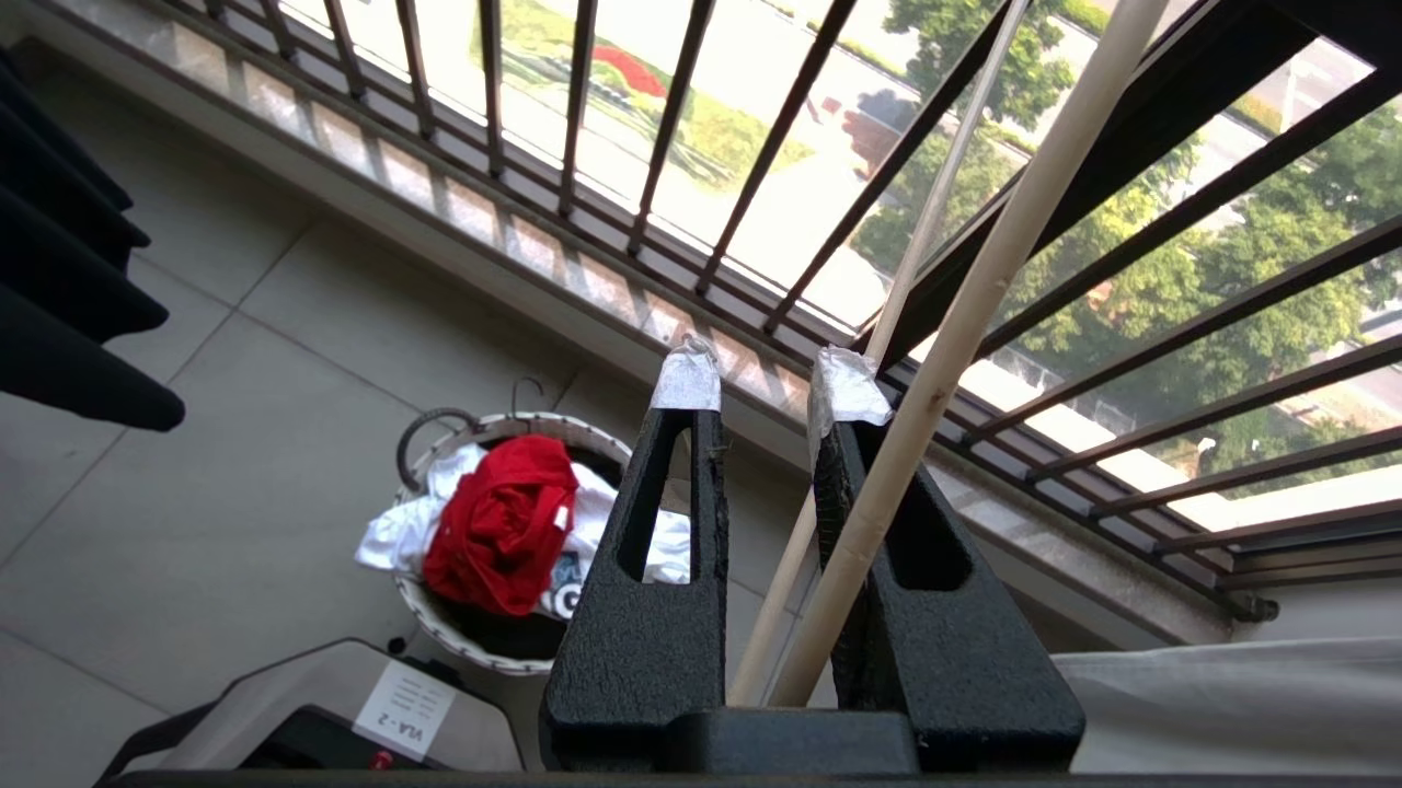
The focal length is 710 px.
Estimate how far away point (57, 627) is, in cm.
108.7
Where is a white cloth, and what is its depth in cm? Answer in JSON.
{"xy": [391, 551], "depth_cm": 90.3}
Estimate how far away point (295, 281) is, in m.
1.32
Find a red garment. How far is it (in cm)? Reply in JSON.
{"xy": [504, 526], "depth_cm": 84.9}
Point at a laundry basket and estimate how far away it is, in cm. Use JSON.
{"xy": [508, 644], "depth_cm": 93.3}
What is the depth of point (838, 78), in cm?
74.2
